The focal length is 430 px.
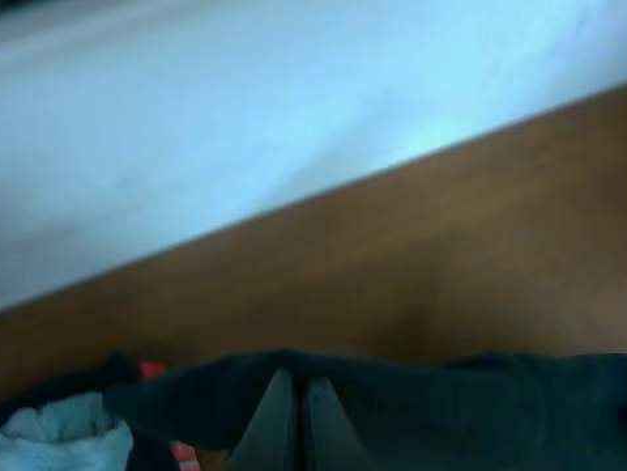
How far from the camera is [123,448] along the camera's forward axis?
1.532 ft

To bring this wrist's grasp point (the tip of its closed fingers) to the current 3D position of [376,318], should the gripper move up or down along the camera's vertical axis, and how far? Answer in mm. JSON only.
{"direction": "down", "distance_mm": 84}

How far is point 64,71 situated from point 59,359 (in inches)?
17.00

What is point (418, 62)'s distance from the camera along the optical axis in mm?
577

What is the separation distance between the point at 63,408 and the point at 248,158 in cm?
39.4

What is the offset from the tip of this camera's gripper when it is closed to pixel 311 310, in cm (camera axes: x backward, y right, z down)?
(-52.7, 0.0, 7.6)

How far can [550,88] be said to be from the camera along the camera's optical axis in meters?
0.720

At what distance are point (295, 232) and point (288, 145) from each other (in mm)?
145

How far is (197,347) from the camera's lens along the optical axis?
61.5 cm

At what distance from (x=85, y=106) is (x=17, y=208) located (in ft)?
0.620

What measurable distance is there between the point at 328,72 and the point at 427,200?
0.892 feet

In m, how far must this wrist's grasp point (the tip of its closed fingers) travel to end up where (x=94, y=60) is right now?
0.455

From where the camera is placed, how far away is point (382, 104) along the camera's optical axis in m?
0.617

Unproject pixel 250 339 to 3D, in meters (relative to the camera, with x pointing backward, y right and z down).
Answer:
(-0.611, -0.092, 0.150)

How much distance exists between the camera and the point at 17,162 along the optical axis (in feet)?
1.612

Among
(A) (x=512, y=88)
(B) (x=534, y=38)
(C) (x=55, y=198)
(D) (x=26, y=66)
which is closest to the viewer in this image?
(D) (x=26, y=66)

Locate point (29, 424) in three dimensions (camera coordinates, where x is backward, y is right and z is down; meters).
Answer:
(-0.453, -0.311, 0.207)

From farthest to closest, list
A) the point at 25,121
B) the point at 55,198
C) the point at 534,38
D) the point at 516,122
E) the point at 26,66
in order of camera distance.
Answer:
1. the point at 516,122
2. the point at 534,38
3. the point at 55,198
4. the point at 25,121
5. the point at 26,66

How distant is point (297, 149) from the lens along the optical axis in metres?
0.635

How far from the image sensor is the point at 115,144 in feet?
1.700

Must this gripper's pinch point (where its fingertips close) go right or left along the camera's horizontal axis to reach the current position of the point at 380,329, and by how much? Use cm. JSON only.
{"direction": "right", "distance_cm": 9.6}

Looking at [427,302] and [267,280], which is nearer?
[427,302]

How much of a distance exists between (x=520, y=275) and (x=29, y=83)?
25.59 inches

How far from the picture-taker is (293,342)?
1.973 feet

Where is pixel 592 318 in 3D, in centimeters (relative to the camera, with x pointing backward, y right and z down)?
(-56.5, 37.0, 11.0)

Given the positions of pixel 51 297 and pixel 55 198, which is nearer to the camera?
pixel 55 198

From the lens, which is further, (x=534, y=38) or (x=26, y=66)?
(x=534, y=38)
